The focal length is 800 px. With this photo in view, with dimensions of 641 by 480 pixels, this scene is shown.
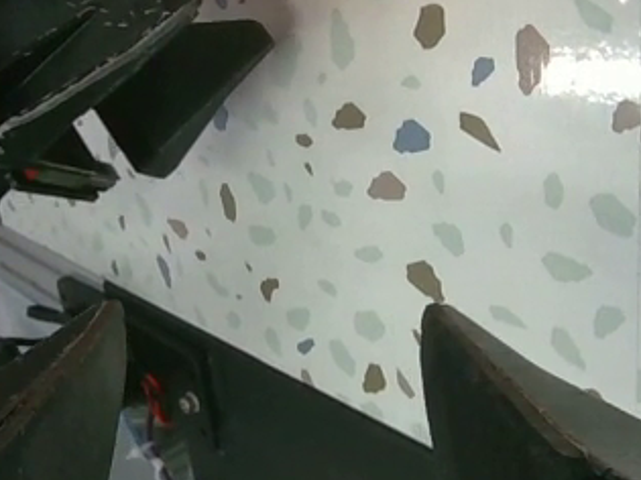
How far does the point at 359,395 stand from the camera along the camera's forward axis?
0.372m

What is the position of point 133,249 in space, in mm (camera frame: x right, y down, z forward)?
(-120, 6, 508)

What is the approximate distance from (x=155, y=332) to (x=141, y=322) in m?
0.020

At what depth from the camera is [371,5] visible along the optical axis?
0.282m

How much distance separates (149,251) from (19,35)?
241mm

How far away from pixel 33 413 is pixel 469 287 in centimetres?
22.0

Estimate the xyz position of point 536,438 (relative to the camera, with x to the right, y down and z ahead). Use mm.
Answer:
(23, 21, 87)

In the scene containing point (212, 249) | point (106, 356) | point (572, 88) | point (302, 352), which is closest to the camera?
point (106, 356)

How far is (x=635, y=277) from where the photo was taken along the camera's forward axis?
0.793ft

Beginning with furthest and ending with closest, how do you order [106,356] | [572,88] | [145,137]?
[145,137] > [572,88] > [106,356]

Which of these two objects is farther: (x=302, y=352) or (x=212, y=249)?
(x=212, y=249)

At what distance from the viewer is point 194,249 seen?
1.456 feet

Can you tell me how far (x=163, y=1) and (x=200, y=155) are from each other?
16.1 centimetres

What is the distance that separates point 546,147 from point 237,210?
186mm

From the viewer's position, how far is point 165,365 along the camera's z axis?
0.503 meters

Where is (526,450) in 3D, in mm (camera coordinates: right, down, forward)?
(23, 23, 90)

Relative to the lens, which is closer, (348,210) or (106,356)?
(106,356)

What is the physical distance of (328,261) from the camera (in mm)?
354

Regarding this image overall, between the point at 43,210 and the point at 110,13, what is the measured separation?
391 millimetres

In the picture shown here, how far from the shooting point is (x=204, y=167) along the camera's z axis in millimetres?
406

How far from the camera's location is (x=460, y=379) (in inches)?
4.72

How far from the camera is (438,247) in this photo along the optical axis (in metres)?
0.299
